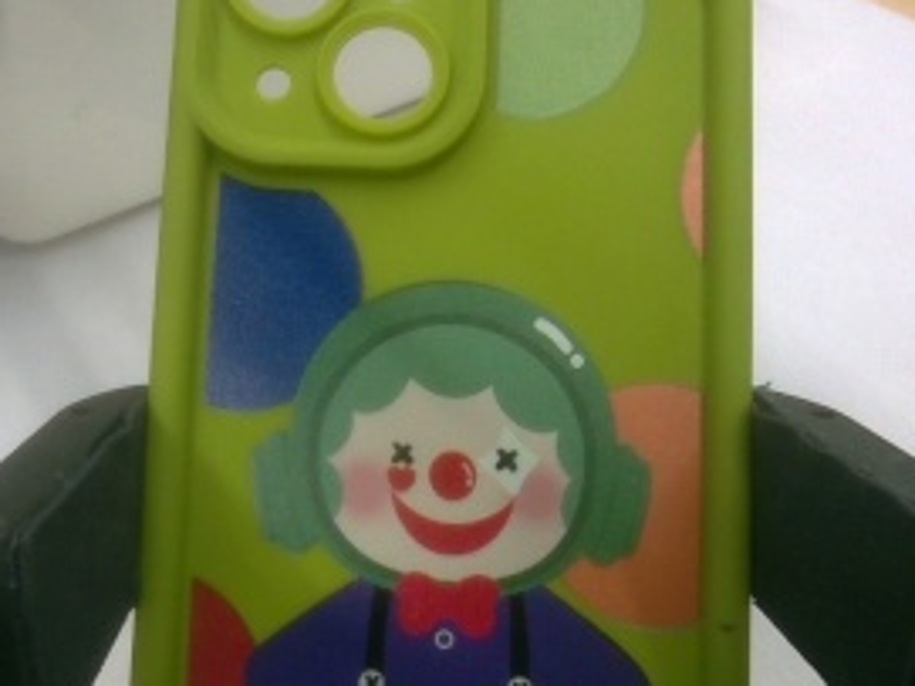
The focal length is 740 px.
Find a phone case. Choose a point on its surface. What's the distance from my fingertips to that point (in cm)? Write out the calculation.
Where the fingertips would meet: at (431, 418), depth ≈ 11.2 cm
Phone case: at (447, 535), depth ≈ 8.1 cm
Ahead = object depth − fingertip depth = 8.1 − 11.2 = -3.1 cm
Right of the fingertips ≈ -0.1 cm
Down from the fingertips ≈ 1.1 cm
Straight-line distance = √(ahead² + right² + down²) = √((-3.1)² + (-0.1)² + 1.1²) = 3.3 cm
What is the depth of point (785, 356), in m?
0.213
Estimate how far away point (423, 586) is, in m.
0.081
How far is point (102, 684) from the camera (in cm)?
16.7
